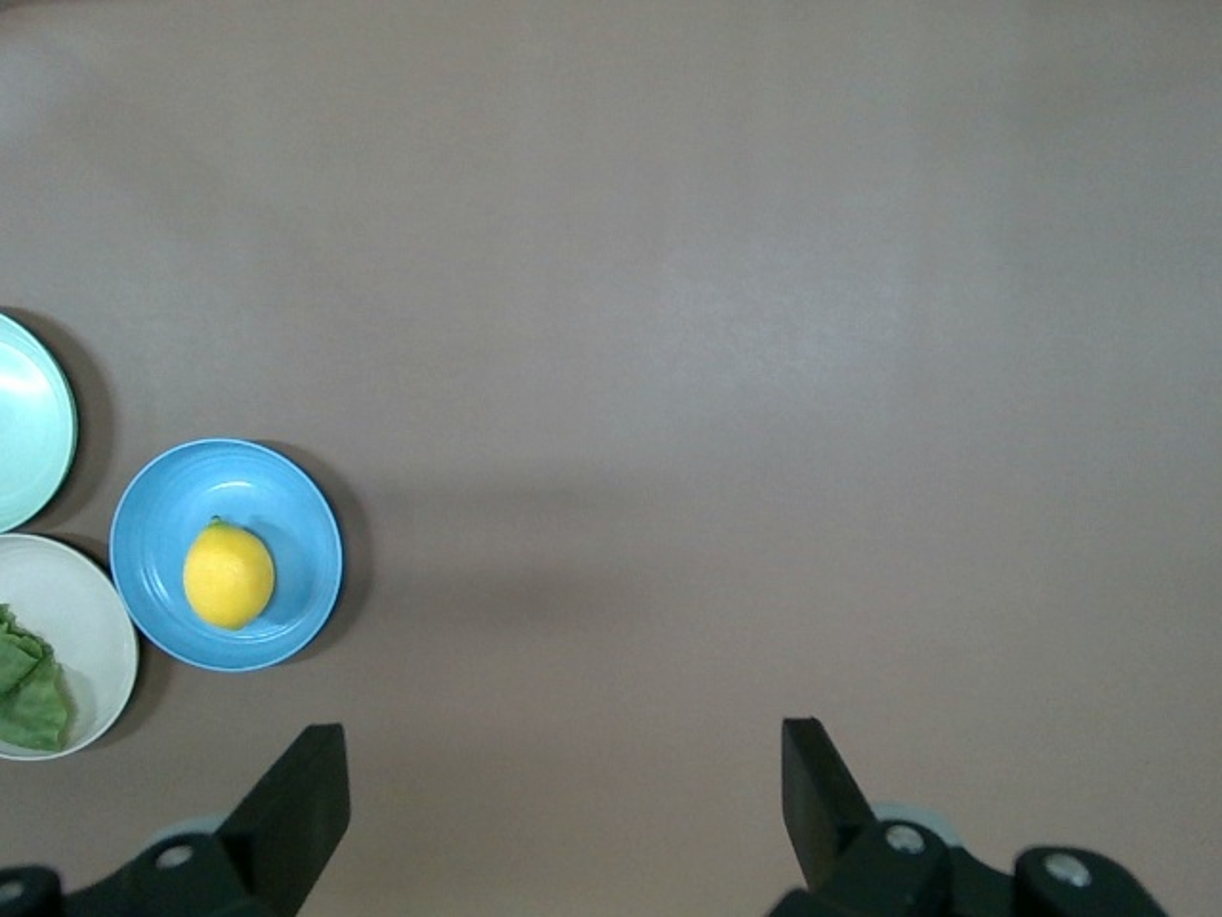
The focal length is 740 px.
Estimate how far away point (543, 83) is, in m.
0.595
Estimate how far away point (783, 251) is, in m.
0.600
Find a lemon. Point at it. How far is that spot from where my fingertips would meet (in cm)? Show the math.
Where the fingertips would meet: pixel (566, 730), depth ≈ 16.4 cm
Lemon: pixel (228, 575), depth ≈ 57.9 cm
Forward = object depth − fingertip depth = 57.9 − 16.4 = 41.5 cm
Right of the fingertips ≈ -29.5 cm
Down from the fingertips ≈ 3.0 cm
Straight-line distance = √(forward² + right² + down²) = √(41.5² + (-29.5)² + 3.0²) = 51.0 cm
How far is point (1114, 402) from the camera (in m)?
0.600
